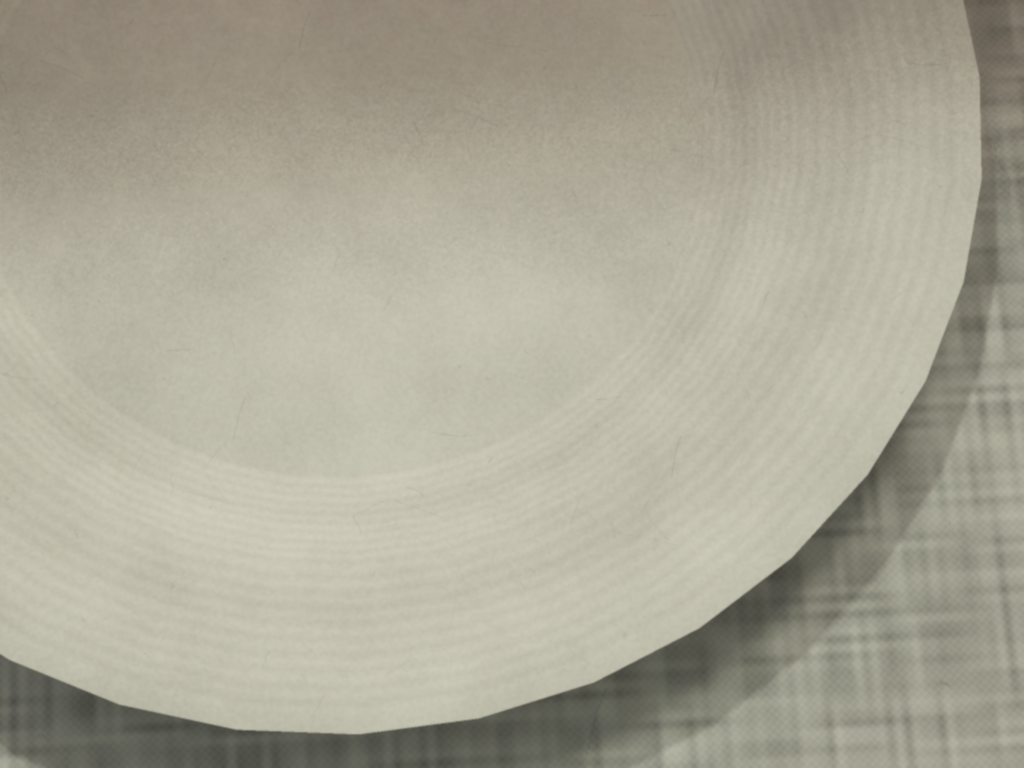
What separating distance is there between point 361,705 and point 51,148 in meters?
0.117

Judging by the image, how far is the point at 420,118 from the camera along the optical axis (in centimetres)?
51.7

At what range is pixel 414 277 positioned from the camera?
0.507 metres

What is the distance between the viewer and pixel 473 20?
524mm

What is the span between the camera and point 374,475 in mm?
494

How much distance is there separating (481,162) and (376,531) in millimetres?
71

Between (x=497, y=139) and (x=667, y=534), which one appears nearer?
(x=667, y=534)

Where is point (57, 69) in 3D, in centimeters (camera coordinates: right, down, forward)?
(-8.0, -5.5, 52.0)

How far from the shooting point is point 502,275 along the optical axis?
1.664 ft

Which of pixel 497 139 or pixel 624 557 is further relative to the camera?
pixel 497 139

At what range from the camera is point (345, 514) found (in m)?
0.489

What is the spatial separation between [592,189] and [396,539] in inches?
2.88

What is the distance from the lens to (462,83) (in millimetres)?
520

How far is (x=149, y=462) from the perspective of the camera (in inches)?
19.41

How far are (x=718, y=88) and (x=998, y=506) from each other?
8.8 centimetres

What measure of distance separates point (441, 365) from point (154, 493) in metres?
0.053

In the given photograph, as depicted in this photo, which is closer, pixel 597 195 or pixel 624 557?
pixel 624 557

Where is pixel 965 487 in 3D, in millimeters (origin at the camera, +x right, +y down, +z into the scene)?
(76, 17, 499)

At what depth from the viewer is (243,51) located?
0.522 meters

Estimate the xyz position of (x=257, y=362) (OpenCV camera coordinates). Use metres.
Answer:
(-0.043, -0.004, 0.501)

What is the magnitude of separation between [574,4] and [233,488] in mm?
108
